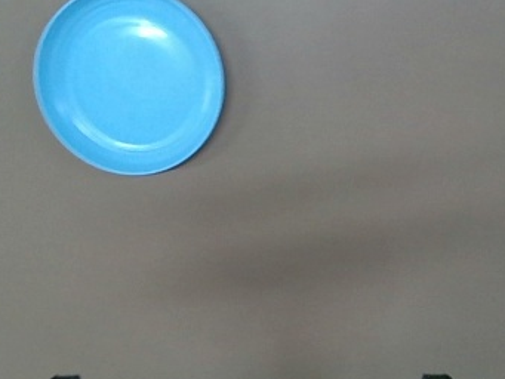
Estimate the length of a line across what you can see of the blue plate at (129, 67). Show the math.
True size ≈ 19.9 cm
Edge pixels: (34, 79), (224, 79)
Size in the image = 224 − 34 = 190 px
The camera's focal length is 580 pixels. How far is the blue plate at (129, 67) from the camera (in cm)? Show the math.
Depth = focal length × true size / size in the image = 580 × 19.9 / 190 = 60.7 cm
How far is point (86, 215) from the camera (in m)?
0.657
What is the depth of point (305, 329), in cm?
68.6
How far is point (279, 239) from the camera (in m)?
0.659
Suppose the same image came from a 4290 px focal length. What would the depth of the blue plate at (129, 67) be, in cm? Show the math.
Depth = focal length × true size / size in the image = 4290 × 19.9 / 190 = 449.3 cm
